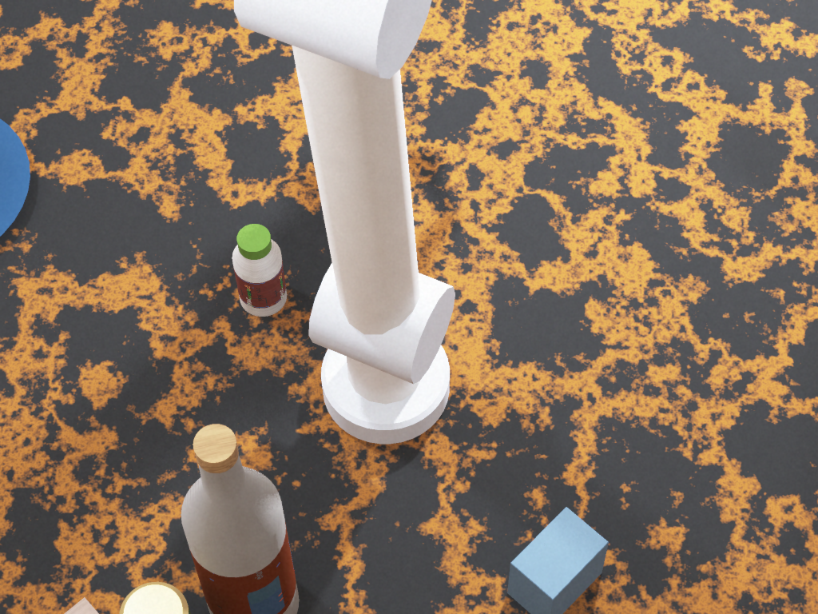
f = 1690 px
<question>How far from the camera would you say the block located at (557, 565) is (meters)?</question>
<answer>approximately 1.37 m</answer>
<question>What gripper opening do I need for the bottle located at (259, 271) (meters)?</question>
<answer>approximately 0.04 m</answer>
